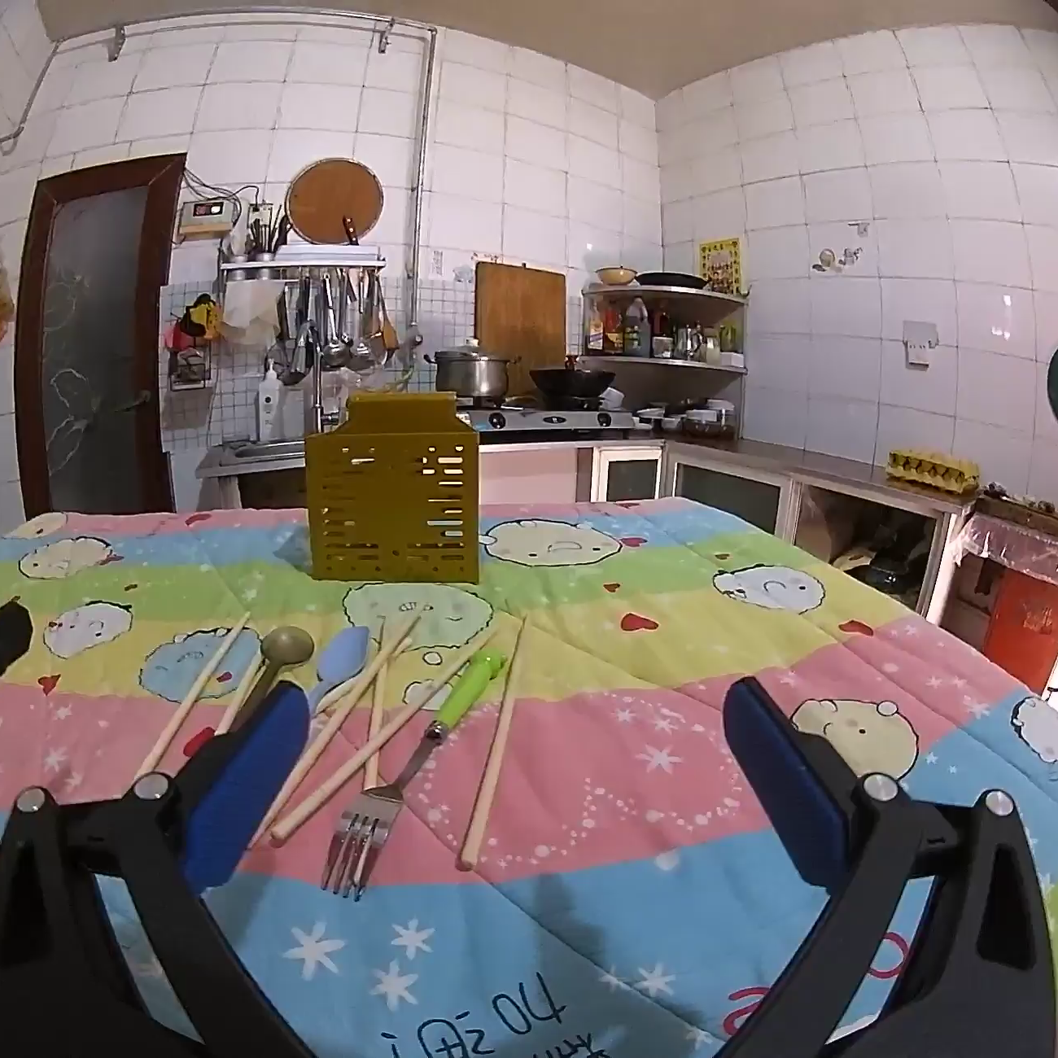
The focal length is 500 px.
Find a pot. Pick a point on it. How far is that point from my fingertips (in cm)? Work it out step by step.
Where the fingertips would meet: pixel (517, 672), depth: about 12.9 cm
Pot: pixel (478, 376), depth: about 154.5 cm
Forward = object depth - fingertip depth = 154.5 - 12.9 = 141.6 cm
Right of the fingertips: about -11.4 cm
Down from the fingertips: about -54.0 cm
Straight-line distance = sqrt(forward^2 + right^2 + down^2) = sqrt(141.6^2 + (-11.4)^2 + (-54.0)^2) = 152.0 cm
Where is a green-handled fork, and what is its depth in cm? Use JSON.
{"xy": [360, 835], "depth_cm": 17.0}
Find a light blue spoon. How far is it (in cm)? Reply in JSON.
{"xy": [342, 659], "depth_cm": 29.0}
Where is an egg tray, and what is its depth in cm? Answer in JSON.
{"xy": [916, 468], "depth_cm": 116.2}
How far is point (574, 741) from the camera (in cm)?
23.2
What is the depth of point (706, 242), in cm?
201.7
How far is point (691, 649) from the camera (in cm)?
31.1
